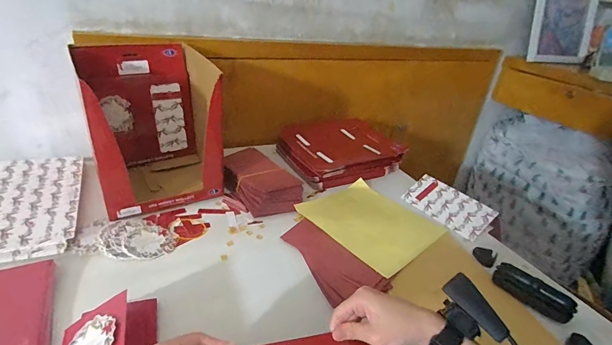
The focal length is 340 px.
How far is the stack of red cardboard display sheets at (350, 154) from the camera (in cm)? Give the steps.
Endpoints: (286, 163), (404, 145)
True size ≈ 29.4 cm
Size in the image = √((404 - 286)² + (163 - 145)²) = 119 px
Distance = focal length × true size / size in the image = 340 × 29.4 / 119 = 84.0 cm
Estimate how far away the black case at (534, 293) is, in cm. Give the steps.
Endpoints: (494, 271), (573, 316)
True size ≈ 14.5 cm
Size in the image = √((573 - 494)² + (316 - 271)²) = 91 px
Distance = focal length × true size / size in the image = 340 × 14.5 / 91 = 54.2 cm
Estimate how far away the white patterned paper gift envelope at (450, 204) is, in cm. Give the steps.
Endpoints: (411, 186), (489, 230)
True size ≈ 18.8 cm
Size in the image = √((489 - 411)² + (230 - 186)²) = 90 px
Distance = focal length × true size / size in the image = 340 × 18.8 / 90 = 71.0 cm
